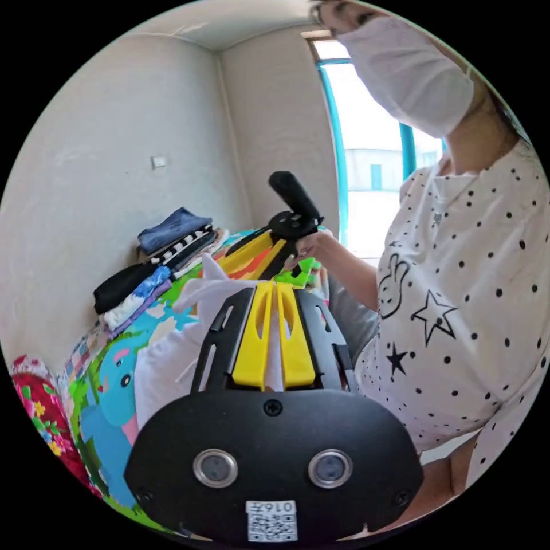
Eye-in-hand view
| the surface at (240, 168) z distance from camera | 165 cm |
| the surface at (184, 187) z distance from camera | 107 cm |
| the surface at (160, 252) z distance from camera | 71 cm |
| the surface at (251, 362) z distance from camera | 7 cm |
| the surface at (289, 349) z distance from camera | 7 cm |
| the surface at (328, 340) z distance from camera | 8 cm |
